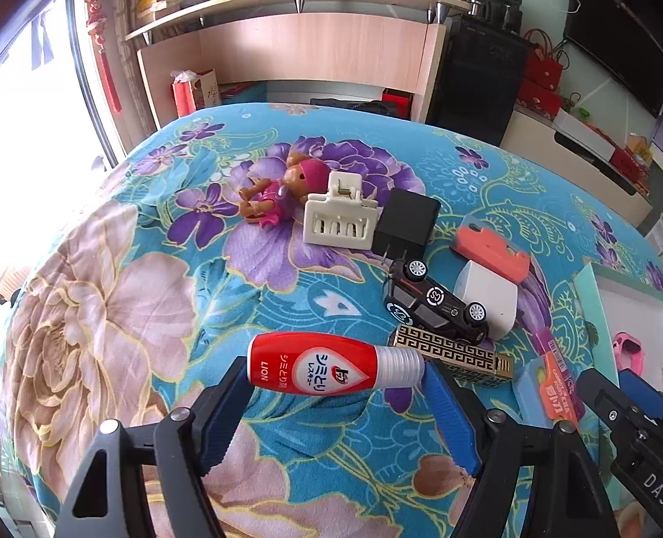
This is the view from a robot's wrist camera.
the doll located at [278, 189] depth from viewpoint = 20.2 centimetres
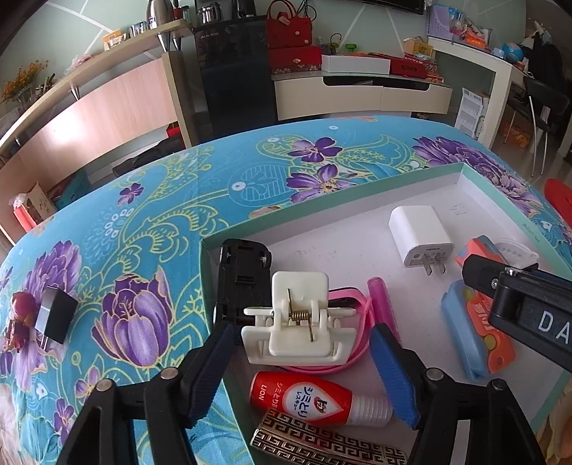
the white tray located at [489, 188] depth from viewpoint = 19.5 centimetres
